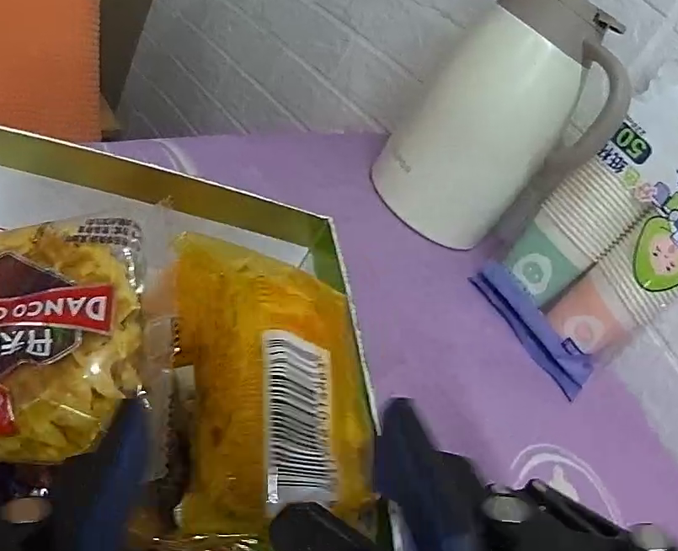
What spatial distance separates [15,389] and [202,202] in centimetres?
14.8

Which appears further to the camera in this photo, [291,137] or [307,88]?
[307,88]

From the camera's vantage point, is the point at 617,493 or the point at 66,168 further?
the point at 617,493

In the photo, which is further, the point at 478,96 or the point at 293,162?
the point at 293,162

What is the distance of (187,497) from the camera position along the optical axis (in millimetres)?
135

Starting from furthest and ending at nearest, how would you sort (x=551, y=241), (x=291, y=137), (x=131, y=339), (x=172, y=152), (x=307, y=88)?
(x=307, y=88), (x=291, y=137), (x=551, y=241), (x=172, y=152), (x=131, y=339)

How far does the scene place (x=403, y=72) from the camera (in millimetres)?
554

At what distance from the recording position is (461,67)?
0.39 meters

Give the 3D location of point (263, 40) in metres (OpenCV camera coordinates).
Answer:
(-0.100, -0.334, 0.678)

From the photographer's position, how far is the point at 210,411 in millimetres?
142

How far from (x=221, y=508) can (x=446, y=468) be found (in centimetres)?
6.6

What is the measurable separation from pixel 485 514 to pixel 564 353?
36.6 cm

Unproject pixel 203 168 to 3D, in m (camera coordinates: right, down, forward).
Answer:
(-0.098, -0.079, 0.365)

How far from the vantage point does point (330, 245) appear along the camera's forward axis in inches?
10.45

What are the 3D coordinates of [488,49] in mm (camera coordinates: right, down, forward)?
(123, -178, 376)

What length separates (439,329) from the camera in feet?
1.24

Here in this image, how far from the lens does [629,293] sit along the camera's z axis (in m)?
0.37

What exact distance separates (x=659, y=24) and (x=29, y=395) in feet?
1.71

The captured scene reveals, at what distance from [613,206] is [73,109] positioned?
1.798ft

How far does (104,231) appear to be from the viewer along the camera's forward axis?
0.525 feet

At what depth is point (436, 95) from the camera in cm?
41.3

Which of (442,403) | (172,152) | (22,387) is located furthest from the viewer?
(172,152)

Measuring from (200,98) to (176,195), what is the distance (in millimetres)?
619
